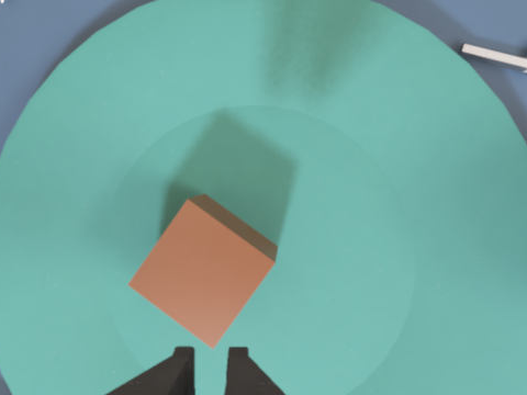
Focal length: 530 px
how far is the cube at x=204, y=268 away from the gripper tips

The cube at x=204, y=268 is 6.4 centimeters away.

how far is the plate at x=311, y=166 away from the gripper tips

The plate at x=311, y=166 is 12.3 centimeters away.

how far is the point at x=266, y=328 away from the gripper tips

The point at x=266, y=328 is 10.4 centimeters away.

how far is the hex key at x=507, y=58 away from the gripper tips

The hex key at x=507, y=58 is 18.9 centimeters away.

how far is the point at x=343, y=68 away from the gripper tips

The point at x=343, y=68 is 14.8 centimeters away.

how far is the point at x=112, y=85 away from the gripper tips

The point at x=112, y=85 is 14.9 centimeters away.

